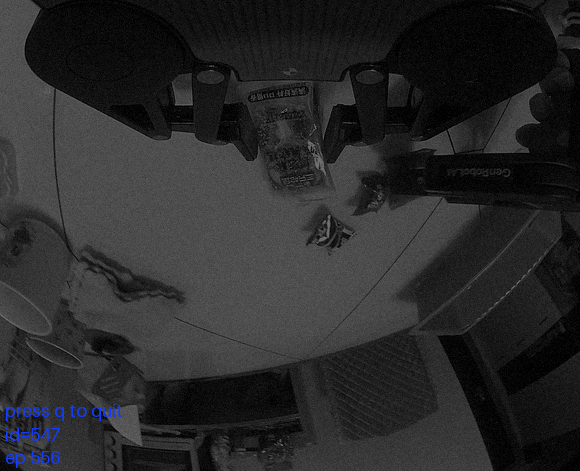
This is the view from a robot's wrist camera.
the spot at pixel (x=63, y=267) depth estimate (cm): 18
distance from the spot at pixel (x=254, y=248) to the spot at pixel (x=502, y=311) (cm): 280
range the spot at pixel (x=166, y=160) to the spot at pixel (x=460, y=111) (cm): 18
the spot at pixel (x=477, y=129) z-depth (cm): 21
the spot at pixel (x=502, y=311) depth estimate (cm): 190
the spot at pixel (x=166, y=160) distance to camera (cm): 18
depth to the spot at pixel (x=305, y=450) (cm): 86
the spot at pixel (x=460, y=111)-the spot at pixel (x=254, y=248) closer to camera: spot at pixel (x=460, y=111)
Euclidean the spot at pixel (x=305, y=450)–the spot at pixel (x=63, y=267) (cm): 120
